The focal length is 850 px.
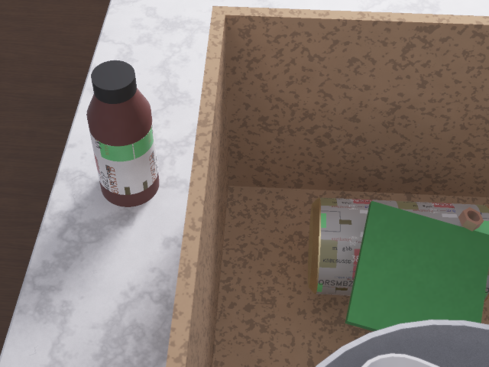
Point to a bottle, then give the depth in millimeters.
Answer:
(122,136), 592 millimeters

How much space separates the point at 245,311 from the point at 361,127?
0.153 meters

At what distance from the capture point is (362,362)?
0.461m

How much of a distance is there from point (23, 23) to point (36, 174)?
46.7 cm

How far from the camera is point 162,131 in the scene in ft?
2.309

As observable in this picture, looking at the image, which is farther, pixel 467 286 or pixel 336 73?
pixel 336 73

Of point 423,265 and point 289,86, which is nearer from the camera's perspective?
point 423,265

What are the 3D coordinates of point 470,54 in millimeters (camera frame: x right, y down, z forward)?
(145, -83, 548)

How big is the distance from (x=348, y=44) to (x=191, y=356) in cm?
24.2

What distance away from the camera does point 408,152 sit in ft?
2.039

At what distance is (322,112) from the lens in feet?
1.951

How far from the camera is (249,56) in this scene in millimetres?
559

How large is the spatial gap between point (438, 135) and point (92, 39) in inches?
55.67

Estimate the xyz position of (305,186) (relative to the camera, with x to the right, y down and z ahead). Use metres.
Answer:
(0.047, 0.002, 0.657)

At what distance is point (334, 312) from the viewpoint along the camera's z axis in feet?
1.931

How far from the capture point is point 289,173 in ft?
2.123

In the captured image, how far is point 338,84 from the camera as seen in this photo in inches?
22.60

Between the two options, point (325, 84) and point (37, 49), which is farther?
point (37, 49)
